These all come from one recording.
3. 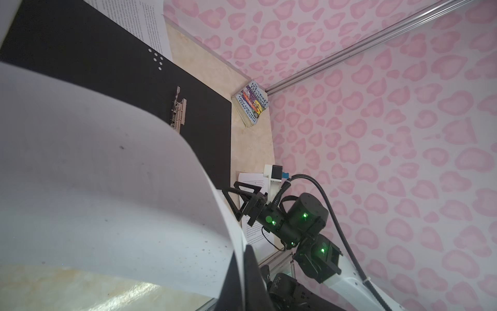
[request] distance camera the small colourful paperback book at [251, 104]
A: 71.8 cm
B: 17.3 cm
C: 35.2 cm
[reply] A: 71.8 cm
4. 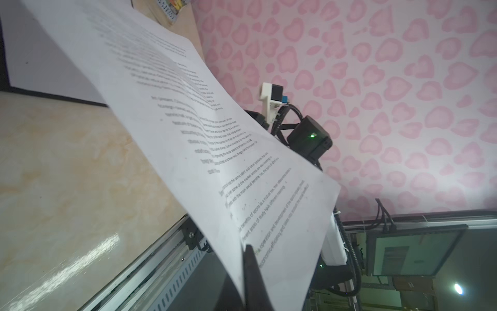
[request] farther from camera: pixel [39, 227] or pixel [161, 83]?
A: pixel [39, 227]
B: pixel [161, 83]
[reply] A: pixel [39, 227]
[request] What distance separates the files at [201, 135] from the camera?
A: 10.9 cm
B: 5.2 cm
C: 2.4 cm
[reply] A: 10.9 cm
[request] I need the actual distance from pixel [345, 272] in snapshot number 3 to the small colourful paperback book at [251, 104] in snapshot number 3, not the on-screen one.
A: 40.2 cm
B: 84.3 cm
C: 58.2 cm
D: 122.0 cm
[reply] C: 58.2 cm
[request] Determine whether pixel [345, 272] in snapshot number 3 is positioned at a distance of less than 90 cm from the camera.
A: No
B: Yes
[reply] B: Yes
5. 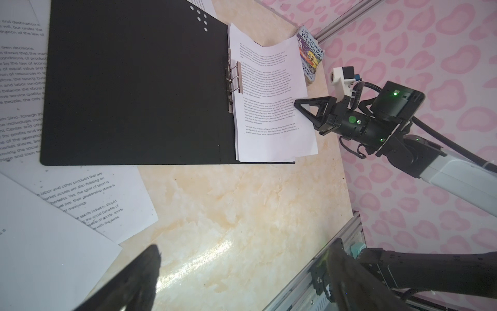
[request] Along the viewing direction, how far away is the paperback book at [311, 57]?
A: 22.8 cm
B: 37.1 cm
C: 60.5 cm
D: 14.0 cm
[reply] C: 60.5 cm
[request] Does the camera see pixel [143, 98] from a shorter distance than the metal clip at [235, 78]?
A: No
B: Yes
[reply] B: Yes
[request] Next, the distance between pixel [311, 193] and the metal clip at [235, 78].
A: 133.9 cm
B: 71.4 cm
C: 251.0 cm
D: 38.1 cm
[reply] D: 38.1 cm
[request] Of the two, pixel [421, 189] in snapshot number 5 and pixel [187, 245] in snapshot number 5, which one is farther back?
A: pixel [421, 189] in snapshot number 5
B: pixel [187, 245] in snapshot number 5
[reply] A: pixel [421, 189] in snapshot number 5
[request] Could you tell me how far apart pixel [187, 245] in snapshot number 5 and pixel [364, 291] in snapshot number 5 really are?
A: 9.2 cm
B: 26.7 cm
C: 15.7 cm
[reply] B: 26.7 cm
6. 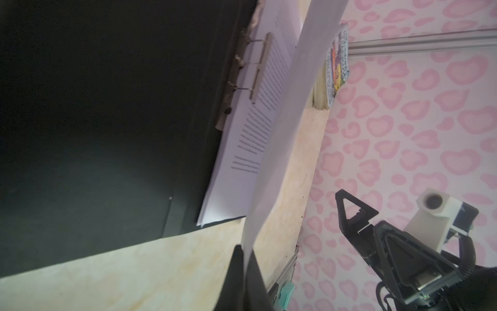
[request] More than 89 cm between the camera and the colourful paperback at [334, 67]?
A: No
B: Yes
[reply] A: No
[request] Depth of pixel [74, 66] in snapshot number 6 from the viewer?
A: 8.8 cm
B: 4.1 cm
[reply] A: 8.8 cm
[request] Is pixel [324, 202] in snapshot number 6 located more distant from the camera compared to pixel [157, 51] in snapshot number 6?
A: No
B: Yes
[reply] B: Yes
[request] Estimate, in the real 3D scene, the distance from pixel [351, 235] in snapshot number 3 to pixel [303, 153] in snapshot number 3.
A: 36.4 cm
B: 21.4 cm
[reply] A: 36.4 cm
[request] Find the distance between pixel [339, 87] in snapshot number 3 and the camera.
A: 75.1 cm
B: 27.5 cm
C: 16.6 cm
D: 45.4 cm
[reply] A: 75.1 cm
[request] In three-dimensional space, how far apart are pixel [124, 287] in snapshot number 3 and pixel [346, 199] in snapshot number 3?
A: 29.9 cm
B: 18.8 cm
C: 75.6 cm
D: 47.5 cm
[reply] C: 75.6 cm
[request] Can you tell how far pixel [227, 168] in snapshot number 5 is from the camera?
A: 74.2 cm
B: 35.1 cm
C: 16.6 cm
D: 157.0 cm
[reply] B: 35.1 cm
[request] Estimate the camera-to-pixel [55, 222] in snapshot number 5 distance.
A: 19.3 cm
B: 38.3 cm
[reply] A: 19.3 cm
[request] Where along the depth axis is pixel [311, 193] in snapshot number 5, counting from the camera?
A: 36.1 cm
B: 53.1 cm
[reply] B: 53.1 cm
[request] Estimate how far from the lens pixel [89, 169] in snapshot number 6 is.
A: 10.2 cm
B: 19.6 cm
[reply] A: 10.2 cm
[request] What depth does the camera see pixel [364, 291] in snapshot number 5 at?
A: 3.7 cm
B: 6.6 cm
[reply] B: 6.6 cm
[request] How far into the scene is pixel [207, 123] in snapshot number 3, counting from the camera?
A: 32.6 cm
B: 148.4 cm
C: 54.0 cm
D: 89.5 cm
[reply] C: 54.0 cm
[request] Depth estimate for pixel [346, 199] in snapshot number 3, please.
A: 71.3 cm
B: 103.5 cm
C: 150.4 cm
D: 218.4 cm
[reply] A: 71.3 cm
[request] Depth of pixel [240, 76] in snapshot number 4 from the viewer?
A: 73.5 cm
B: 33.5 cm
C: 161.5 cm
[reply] A: 73.5 cm
